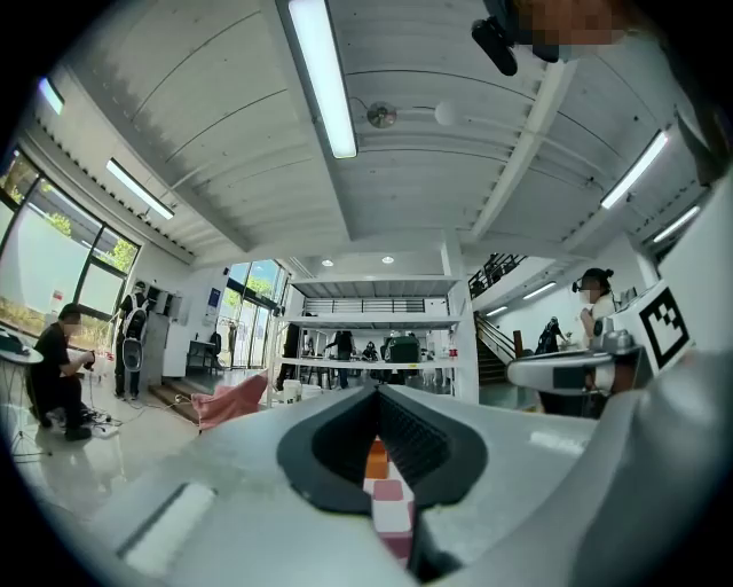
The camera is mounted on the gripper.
How much farther into the scene does pixel 515,287 lie than pixel 454,353, in metres? No need to be exact.
Answer:
About 2.0 m.
Could you estimate how far pixel 233,292 is from the camera, in metres? No need to be exact.
Answer:
It's 4.3 m away.
distance pixel 344,249 and pixel 515,287
Measure in metres. No need to be exact.
Answer:
Just about 4.2 m.
Report the depth value at pixel 344,249. Measure in metres. No need to be exact.
Answer:
I'd estimate 2.5 m.
Estimate how far from the lens pixel 490,374 is. Measure in metres. No need to be exact.
Answer:
That's 3.7 m.
